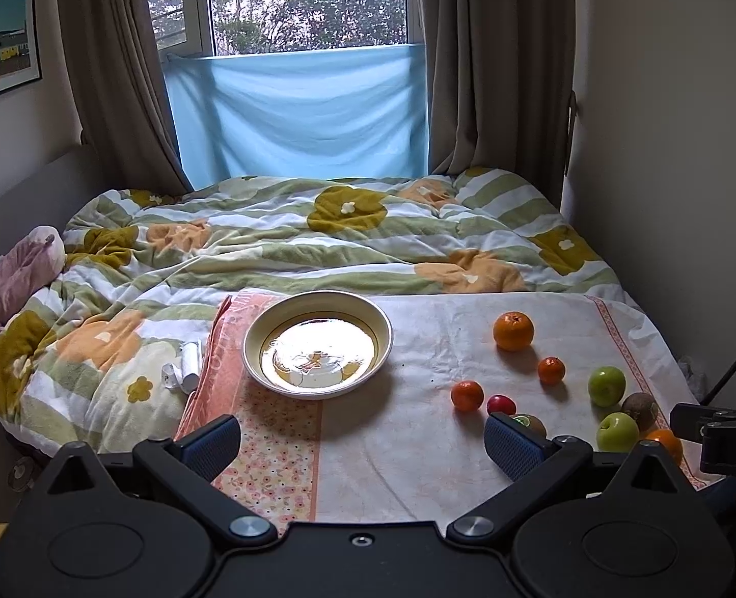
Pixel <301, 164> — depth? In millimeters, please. 1665 millimetres
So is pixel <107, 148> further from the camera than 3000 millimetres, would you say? no
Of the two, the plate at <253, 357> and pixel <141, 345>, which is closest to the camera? the plate at <253, 357>
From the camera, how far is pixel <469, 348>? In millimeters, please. 514 millimetres
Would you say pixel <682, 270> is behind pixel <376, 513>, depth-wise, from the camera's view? yes
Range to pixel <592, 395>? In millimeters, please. 412 millimetres
